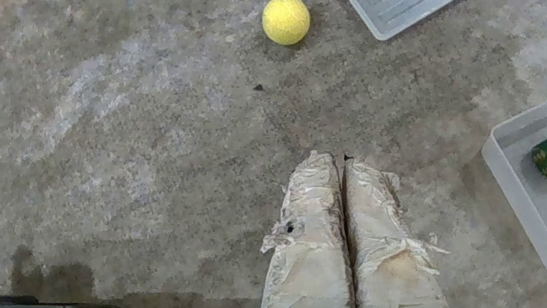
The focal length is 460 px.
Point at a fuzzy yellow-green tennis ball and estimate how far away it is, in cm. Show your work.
Pixel: (286, 16)
Edges: (262, 20), (309, 20)
Span in pixels = 309 − 262 = 47 px
Physical span ≈ 6.4 cm
Distance from the camera = focal length × physical span / span in pixels = 460 × 6.4 / 47 = 62.6 cm
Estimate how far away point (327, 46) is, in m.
0.67
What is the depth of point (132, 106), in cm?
67.2
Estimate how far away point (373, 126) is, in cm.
64.3
